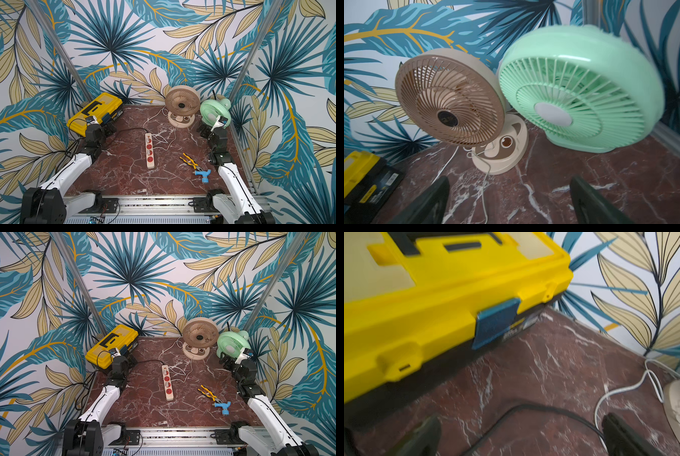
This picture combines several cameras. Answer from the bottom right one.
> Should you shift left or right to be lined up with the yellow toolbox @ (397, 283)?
left
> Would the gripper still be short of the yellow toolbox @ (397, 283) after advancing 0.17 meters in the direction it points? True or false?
false
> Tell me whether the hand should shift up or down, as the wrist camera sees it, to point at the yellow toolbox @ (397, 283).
up
